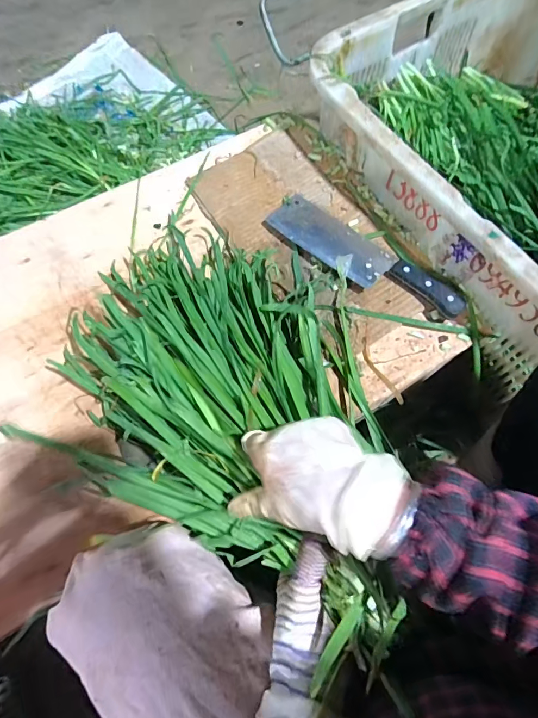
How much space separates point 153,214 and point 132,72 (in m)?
0.68

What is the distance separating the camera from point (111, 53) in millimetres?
1020

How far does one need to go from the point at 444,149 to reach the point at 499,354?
30.4cm

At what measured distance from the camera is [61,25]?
105.5cm

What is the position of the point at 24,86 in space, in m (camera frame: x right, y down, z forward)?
(-0.591, -0.658, 1.004)

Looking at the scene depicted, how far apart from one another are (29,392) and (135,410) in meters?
0.16

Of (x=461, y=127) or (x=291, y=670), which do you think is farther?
(x=461, y=127)

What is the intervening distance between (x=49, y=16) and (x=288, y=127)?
893 mm

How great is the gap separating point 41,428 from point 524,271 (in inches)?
21.44

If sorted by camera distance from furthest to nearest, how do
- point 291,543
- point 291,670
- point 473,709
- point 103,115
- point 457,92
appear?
point 103,115
point 457,92
point 291,543
point 291,670
point 473,709

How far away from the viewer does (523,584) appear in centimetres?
23.9

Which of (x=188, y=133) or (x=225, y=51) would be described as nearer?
(x=188, y=133)

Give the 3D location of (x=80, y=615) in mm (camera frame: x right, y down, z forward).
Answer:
(-152, 206, 334)

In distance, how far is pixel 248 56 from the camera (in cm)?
104.7

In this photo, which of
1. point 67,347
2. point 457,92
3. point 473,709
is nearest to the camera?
point 473,709

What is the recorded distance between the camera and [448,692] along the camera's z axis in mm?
295

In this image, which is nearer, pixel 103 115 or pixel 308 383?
pixel 308 383

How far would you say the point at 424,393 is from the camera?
699mm

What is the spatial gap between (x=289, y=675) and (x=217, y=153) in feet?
2.06

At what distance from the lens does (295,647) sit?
12.80 inches

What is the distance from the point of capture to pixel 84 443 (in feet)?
1.51

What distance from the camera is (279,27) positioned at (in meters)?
1.09

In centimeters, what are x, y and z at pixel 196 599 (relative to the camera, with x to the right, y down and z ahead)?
(-6.2, 20.3, 35.3)
